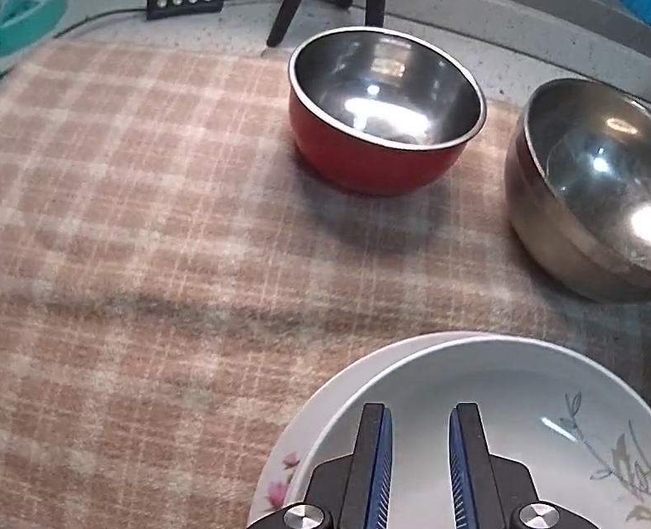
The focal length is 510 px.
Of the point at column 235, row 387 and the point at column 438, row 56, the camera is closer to the point at column 235, row 387.
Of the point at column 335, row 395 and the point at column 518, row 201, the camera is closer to the point at column 335, row 395.
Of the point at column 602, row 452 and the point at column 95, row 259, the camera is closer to the point at column 602, row 452.
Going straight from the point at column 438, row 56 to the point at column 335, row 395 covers 0.21 m.
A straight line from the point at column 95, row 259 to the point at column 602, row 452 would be 0.27 m long.
